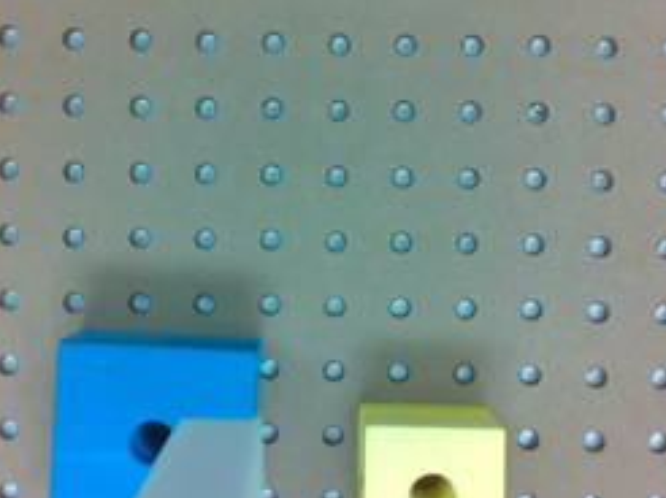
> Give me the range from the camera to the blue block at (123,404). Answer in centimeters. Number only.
28.7
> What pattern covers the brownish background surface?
a regular grid of small round dots
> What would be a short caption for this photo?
Colourful blocks on a board
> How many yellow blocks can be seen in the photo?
There is one yellow block.
